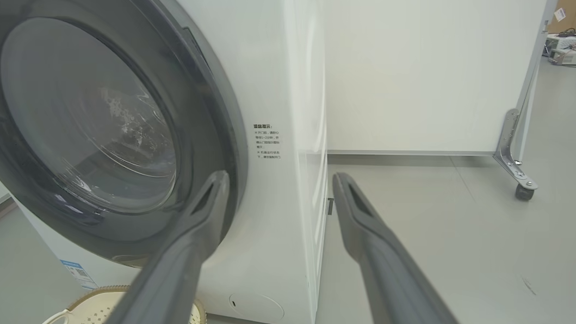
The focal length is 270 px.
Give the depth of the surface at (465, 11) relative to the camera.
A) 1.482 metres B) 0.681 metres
B

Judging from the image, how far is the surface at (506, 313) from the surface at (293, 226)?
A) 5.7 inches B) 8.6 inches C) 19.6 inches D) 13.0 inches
C

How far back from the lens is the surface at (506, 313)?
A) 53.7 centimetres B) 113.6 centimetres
A

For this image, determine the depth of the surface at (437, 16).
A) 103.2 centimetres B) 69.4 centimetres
B

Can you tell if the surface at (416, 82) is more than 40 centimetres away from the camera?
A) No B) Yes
B

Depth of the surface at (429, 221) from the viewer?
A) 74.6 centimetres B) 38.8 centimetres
A

